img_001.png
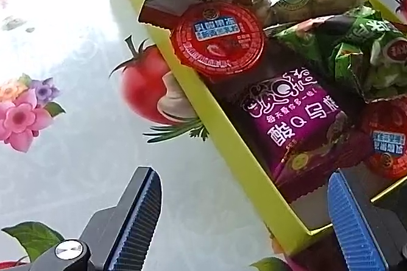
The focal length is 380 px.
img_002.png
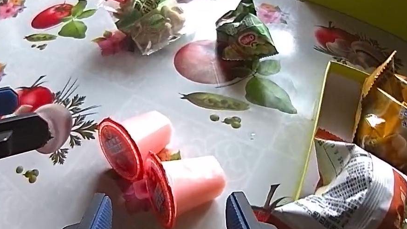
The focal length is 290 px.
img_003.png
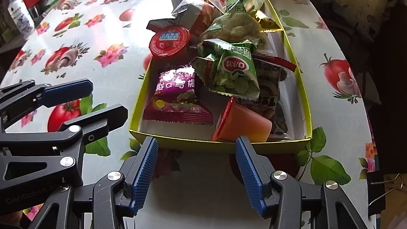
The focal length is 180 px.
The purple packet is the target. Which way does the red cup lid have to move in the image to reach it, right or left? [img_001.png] right
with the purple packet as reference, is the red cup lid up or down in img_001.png up
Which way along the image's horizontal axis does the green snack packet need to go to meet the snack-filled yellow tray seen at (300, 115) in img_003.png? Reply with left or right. right
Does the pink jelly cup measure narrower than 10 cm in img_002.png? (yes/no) yes
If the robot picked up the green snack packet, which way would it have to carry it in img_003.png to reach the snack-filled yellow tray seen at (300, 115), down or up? down
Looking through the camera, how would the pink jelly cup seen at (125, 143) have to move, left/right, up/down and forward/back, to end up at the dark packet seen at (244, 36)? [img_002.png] 9.5 cm right / 9.1 cm up / 6.6 cm forward
